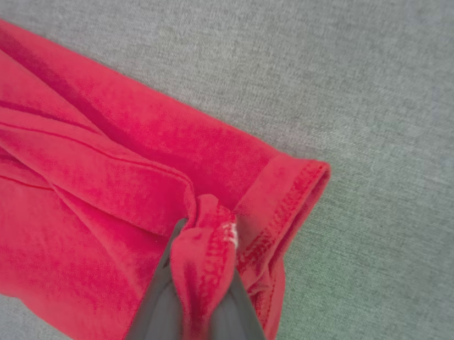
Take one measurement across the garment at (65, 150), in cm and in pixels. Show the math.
Real size ≈ 12.8 cm
Edge pixels: (2, 293), (103, 66)
Size in the image = √((103 − 2)² + (293 − 66)²) = 248 px
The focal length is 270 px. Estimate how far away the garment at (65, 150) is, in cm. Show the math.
Depth = focal length × real size ÷ size in the image = 270 × 12.8 ÷ 248 = 13.9 cm
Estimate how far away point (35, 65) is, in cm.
13.1
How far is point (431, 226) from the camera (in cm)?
10.8
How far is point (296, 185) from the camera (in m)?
0.094
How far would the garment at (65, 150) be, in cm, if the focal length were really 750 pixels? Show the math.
Depth = focal length × real size ÷ size in the image = 750 × 12.8 ÷ 248 = 38.7 cm
